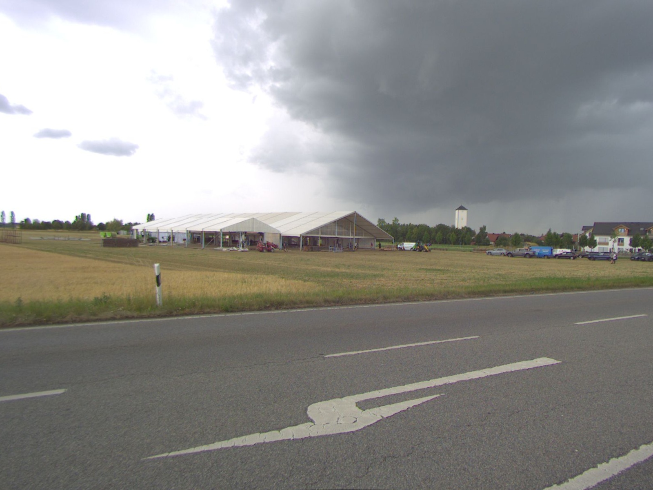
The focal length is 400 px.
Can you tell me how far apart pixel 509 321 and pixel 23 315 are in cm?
921

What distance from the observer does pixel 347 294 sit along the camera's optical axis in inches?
432

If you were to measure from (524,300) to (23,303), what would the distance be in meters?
12.3

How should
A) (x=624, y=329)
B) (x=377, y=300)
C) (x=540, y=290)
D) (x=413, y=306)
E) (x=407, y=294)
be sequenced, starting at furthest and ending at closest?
(x=540, y=290)
(x=407, y=294)
(x=377, y=300)
(x=413, y=306)
(x=624, y=329)

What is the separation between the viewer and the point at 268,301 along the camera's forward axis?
9.82 m

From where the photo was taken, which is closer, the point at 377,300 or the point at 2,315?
the point at 2,315

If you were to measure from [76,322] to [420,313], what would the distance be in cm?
666

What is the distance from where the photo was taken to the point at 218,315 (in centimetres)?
828

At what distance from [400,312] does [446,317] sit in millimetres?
1024

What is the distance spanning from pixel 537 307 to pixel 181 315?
332 inches

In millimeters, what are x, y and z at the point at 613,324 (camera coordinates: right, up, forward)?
(5847, -1561, 7835)

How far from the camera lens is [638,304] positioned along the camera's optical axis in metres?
10.9

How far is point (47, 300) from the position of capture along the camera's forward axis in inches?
367

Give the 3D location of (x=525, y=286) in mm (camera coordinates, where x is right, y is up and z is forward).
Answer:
(7461, -1488, 14625)

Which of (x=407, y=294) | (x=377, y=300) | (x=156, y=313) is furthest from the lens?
(x=407, y=294)

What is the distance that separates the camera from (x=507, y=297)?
1201 centimetres

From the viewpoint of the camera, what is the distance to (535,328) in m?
7.32

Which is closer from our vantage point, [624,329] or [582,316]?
[624,329]

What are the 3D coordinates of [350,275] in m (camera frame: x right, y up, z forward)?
(1.47, -1.76, 23.96)

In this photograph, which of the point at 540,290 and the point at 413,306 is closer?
the point at 413,306

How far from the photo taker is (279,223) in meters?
79.1

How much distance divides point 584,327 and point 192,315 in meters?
7.64

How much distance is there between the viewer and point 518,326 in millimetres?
7509
